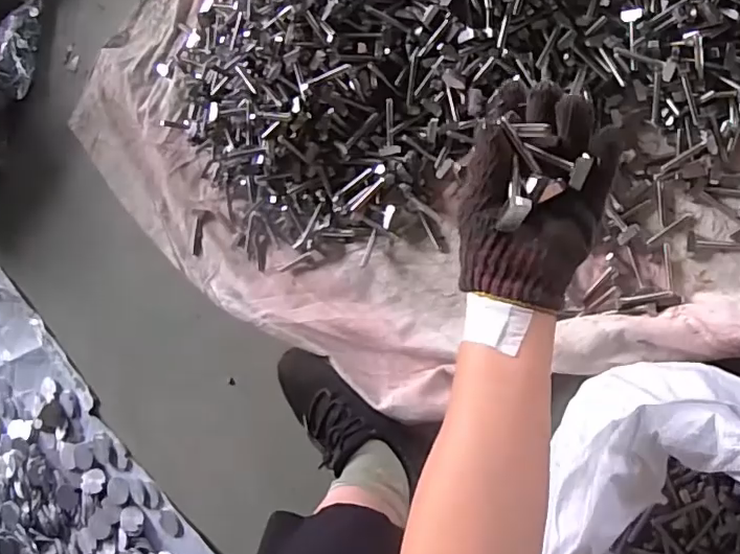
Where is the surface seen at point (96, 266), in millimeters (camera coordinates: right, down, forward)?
(-443, -25, 953)

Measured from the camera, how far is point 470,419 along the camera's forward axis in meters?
0.357

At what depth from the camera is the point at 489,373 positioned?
0.367 metres

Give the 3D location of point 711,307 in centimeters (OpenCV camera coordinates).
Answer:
(31.2, 2.6, 53.1)

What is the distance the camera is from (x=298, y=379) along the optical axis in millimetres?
716

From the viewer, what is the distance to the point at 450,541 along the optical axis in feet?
1.039

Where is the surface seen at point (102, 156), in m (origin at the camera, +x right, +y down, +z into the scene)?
(-0.433, -0.187, 0.931)

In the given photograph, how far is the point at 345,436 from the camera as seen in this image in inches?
25.30

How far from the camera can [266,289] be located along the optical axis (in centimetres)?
78.2

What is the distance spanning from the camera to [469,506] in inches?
12.87

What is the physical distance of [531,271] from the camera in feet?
1.249

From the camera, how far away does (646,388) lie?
48.9 centimetres
